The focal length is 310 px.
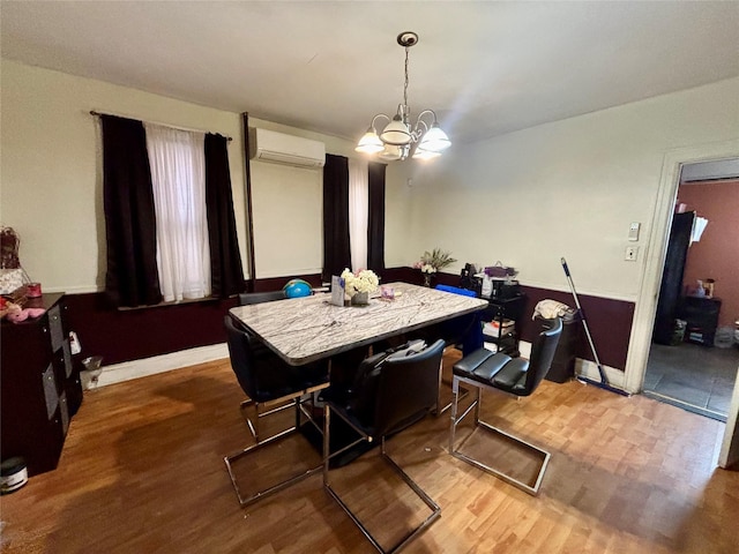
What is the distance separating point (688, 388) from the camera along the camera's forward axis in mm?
2764

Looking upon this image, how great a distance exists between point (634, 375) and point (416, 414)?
7.89ft

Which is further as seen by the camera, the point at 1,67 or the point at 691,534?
the point at 1,67

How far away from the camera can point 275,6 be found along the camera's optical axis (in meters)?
1.54

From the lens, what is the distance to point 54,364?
191 cm

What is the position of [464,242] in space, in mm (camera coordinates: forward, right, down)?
(3939, 1220, -436)

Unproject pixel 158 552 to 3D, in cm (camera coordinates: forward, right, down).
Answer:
(133, -91, 119)

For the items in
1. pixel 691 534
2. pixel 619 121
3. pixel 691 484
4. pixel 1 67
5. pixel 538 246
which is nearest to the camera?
pixel 691 534

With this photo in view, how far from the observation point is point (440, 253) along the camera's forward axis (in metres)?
4.23

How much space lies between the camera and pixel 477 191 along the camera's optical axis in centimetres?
374

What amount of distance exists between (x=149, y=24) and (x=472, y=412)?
324 cm

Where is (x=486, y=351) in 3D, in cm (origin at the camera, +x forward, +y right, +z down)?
(211, 80, 51)

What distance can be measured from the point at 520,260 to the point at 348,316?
7.85ft

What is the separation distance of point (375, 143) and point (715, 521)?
2.66 m

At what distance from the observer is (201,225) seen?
2.94m

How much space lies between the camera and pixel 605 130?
8.97 feet

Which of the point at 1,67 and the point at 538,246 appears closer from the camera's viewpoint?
the point at 1,67

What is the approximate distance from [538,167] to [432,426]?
9.04 ft

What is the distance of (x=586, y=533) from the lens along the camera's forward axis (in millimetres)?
1440

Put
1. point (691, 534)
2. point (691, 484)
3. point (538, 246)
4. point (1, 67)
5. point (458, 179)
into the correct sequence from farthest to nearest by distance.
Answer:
1. point (458, 179)
2. point (538, 246)
3. point (1, 67)
4. point (691, 484)
5. point (691, 534)

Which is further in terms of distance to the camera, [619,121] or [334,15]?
[619,121]

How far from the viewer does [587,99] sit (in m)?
2.53

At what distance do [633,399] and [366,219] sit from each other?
3.24 m
